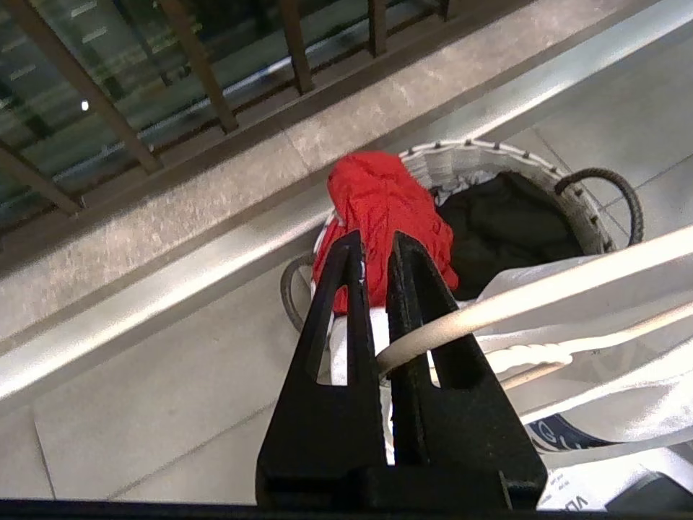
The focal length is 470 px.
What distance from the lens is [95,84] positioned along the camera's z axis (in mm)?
532

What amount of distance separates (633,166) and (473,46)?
1.516 ft

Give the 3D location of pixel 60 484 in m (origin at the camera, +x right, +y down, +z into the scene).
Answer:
(-0.522, 0.409, 0.833)

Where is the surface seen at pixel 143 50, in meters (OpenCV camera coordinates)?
(-0.244, -0.252, 0.558)

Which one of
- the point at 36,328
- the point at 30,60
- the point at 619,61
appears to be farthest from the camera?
the point at 619,61

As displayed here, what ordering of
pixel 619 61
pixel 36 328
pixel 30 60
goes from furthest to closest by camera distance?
pixel 619 61
pixel 36 328
pixel 30 60

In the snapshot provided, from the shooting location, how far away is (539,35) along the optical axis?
2.557 ft

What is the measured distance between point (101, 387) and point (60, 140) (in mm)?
508

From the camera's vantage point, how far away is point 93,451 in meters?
0.851

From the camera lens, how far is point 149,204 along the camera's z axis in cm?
71.7

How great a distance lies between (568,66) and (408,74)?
0.350m

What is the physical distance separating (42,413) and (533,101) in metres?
1.137

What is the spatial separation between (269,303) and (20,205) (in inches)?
17.74

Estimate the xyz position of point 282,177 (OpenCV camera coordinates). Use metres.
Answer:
(-0.099, -0.128, 0.726)

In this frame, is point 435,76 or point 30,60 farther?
point 435,76

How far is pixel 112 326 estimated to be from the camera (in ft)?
2.731

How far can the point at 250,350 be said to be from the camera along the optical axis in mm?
904

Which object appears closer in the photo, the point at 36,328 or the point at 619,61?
the point at 36,328

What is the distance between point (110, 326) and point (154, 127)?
15.13 inches

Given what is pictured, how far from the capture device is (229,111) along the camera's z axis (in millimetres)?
670

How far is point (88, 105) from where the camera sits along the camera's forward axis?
1.875 ft

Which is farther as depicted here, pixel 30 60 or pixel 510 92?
pixel 510 92

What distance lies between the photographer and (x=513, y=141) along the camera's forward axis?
101.1cm
